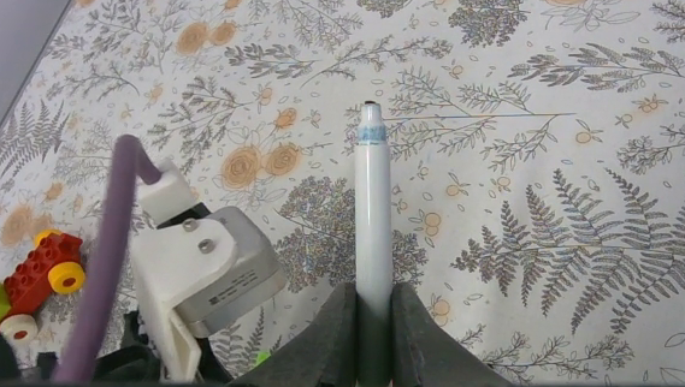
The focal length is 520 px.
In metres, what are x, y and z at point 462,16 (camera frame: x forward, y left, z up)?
(0.403, -0.093, 0.135)

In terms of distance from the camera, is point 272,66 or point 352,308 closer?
point 352,308

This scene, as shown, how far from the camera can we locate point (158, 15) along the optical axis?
0.59 metres

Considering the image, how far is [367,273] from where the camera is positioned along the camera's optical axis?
0.428 feet

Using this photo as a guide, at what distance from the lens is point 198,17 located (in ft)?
1.82

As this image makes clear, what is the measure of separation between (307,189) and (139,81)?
26.4 centimetres

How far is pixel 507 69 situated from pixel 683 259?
0.563ft

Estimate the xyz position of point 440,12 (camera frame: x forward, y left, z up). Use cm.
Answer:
(41.4, -7.7, 14.2)

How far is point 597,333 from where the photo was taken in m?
0.27

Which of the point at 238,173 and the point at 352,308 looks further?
the point at 238,173

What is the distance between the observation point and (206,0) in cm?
56.2

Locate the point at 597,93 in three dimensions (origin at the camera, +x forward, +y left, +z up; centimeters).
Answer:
(32.8, -16.4, 6.5)

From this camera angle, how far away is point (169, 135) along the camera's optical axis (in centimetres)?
50.1

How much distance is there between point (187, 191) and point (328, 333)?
13.3 centimetres

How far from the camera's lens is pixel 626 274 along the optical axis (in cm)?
27.8

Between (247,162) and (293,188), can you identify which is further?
(247,162)

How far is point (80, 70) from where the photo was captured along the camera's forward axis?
0.62 metres

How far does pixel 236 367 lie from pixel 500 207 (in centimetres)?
21.3

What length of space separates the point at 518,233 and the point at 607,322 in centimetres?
7.3

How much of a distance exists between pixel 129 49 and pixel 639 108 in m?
0.51

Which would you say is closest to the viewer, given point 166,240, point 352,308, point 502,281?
point 352,308

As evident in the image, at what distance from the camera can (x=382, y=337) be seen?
0.418 ft

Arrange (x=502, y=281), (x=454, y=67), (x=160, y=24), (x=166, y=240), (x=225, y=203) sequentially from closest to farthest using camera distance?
(x=166, y=240) < (x=502, y=281) < (x=454, y=67) < (x=225, y=203) < (x=160, y=24)
